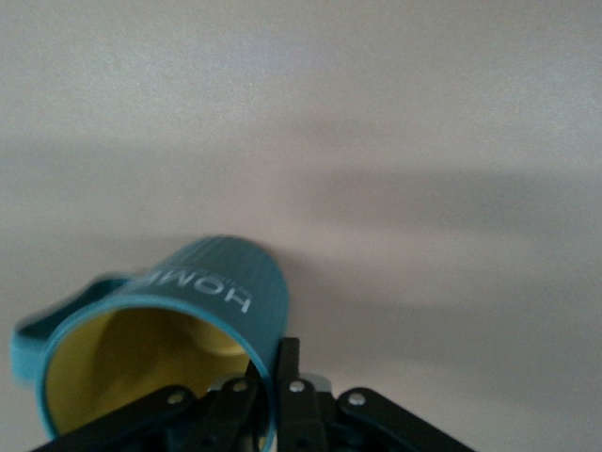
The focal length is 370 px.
Camera-to-point <254, 164> range?
a. 34.5 cm
b. 19.7 cm
c. 60.6 cm
b. 19.7 cm
Estimate how far from the lens point <453, 142> is.
a. 35.4 cm
b. 18.6 cm
c. 67.2 cm
b. 18.6 cm
what depth is point <142, 88> at
a. 11.0 cm
b. 19.1 cm
c. 6.3 cm
d. 3.6 cm
b. 19.1 cm
what's the real distance point <102, 74> to point <453, 142>
a. 9.7 cm
b. 5.1 cm
c. 18.8 cm
d. 2.6 cm
c. 18.8 cm
What's the difference between how far point <310, 342> is and how far point <574, 120> is from the camera?
a. 2.5 cm
b. 4.2 cm
b. 4.2 cm
What is the depth value of point <102, 74>?
a. 28.9 cm
b. 19.1 cm
b. 19.1 cm
How far into the scene is point <63, 40>, counting from the camera?
a. 7.6 cm
b. 18.8 cm
c. 4.8 cm
d. 11.9 cm
b. 18.8 cm
